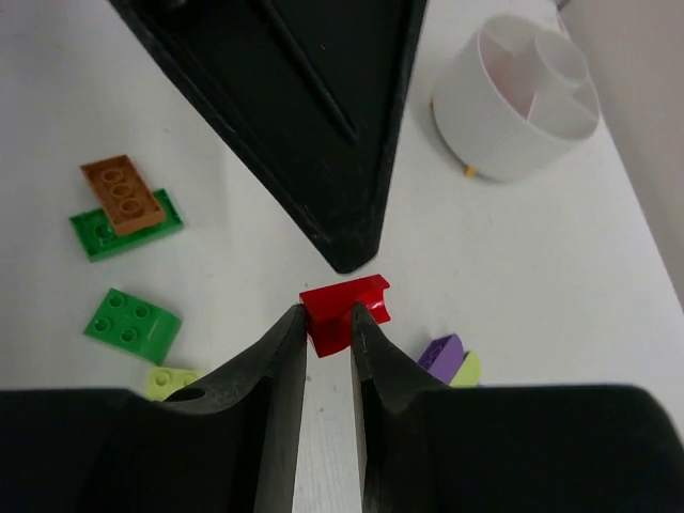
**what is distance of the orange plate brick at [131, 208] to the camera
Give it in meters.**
0.287 m

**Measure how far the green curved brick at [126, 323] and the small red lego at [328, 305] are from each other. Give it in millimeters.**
170 mm

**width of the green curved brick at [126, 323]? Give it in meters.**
0.030 m

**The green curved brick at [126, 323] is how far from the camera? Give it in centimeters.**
25.6 cm

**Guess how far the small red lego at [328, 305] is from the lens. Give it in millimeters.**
145 mm

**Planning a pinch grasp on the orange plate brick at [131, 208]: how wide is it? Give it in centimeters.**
3.1 cm

